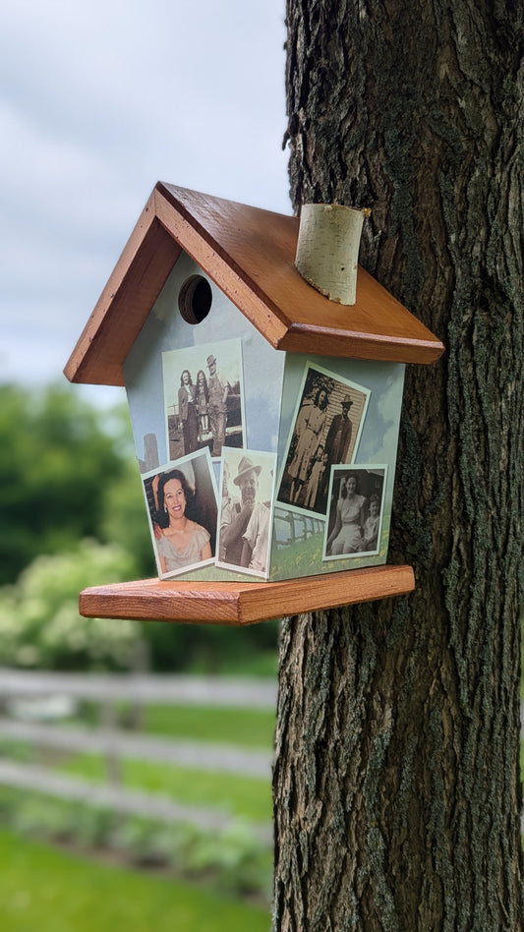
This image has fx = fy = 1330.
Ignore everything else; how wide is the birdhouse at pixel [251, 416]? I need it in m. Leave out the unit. 0.202
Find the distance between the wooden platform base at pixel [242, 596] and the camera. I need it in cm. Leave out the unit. 76.8
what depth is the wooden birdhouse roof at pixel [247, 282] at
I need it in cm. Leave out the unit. 79.5
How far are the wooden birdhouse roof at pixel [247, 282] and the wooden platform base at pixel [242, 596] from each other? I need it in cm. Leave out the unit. 18.7
